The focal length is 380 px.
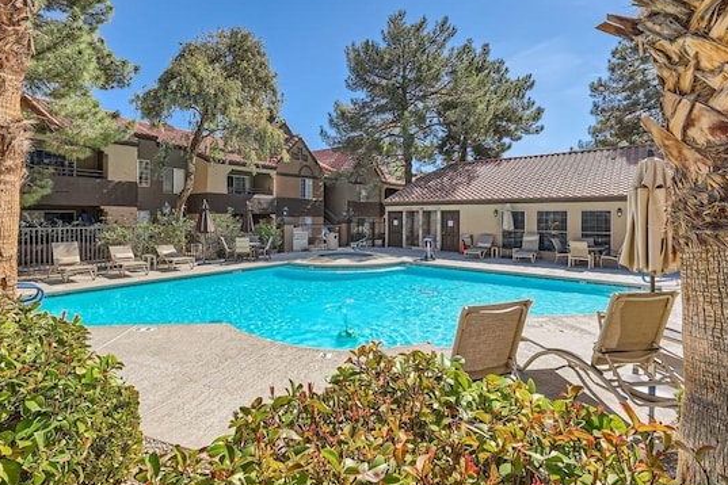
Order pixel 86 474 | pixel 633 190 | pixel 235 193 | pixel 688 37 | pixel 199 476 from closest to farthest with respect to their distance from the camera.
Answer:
pixel 199 476 → pixel 688 37 → pixel 86 474 → pixel 633 190 → pixel 235 193

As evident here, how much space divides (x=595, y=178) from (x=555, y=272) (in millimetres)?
6907

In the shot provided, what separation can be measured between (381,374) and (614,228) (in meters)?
18.5

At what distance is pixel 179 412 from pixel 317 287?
10413 mm

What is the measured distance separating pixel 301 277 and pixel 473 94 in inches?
655

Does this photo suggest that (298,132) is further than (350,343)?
Yes

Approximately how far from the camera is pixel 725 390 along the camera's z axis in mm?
1879

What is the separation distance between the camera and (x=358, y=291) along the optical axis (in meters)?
13.7

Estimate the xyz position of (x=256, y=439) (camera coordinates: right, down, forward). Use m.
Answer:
(-0.40, 0.73, 1.44)

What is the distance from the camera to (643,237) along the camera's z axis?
14.7ft

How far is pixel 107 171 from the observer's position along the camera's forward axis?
738 inches

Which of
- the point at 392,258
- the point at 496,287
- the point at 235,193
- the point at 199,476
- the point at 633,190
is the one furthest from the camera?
the point at 235,193

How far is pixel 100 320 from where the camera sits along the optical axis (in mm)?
9571

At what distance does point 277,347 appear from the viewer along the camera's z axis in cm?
601

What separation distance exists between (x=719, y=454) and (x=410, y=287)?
12.6 m

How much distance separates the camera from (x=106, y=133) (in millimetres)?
12846

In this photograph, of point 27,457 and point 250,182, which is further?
point 250,182

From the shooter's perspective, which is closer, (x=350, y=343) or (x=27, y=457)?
(x=27, y=457)

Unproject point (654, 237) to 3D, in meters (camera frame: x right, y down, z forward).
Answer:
(3.21, -0.06, 4.34)

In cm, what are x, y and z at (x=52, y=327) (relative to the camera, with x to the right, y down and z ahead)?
(-218, 59, 264)

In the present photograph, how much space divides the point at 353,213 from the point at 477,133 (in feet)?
36.6

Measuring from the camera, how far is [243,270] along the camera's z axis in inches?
658

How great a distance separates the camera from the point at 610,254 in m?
17.2
